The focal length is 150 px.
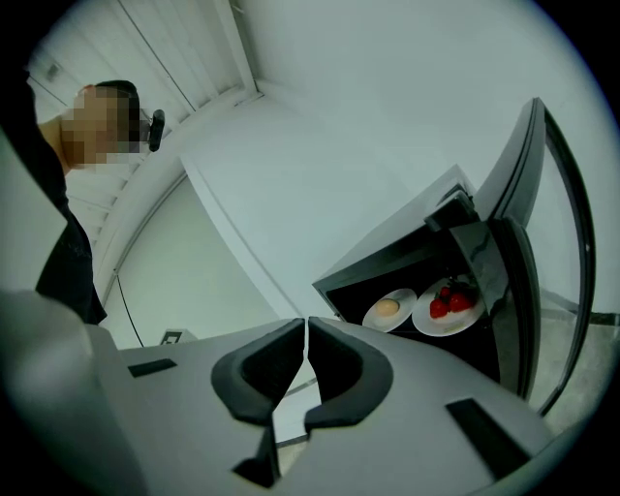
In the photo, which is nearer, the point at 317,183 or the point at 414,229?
the point at 414,229

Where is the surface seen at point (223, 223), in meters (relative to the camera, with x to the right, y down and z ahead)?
(-0.579, -0.160, 0.866)

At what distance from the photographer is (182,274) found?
0.986 metres

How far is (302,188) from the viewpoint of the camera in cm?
87.7

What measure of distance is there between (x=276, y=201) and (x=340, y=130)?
68.2cm

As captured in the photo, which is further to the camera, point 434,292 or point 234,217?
point 234,217

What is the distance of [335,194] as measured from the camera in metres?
0.857

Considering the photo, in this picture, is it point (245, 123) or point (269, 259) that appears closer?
point (269, 259)

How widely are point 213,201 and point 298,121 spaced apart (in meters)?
0.911

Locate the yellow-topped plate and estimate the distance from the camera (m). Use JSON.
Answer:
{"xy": [387, 311], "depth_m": 0.311}

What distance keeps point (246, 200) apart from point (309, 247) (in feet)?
1.717

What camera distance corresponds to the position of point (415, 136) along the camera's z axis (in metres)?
0.515

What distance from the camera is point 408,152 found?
61.2 centimetres

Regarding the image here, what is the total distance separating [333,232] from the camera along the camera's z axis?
0.828 m

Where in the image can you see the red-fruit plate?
(448,309)

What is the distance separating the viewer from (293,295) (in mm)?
796

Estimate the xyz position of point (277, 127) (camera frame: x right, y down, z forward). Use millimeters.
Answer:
(-278, -973, 971)

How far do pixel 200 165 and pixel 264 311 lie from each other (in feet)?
4.246

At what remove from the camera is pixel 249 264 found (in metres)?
0.819
